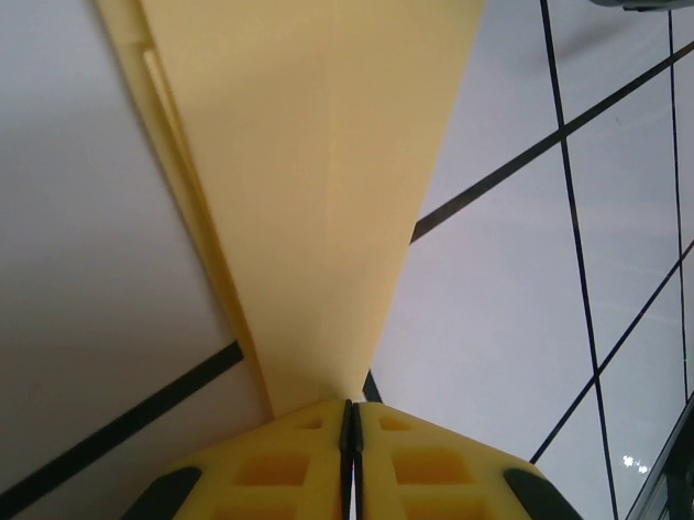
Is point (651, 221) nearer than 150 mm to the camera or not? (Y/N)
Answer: N
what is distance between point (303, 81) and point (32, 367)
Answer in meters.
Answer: The distance is about 0.066 m.
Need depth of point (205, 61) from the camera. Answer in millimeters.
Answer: Somewhere near 72 mm.
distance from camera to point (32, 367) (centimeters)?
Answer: The depth is 6.0 cm.
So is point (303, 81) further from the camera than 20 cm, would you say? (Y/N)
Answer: N
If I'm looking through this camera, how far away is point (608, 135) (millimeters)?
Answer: It's roughly 161 mm from the lens.
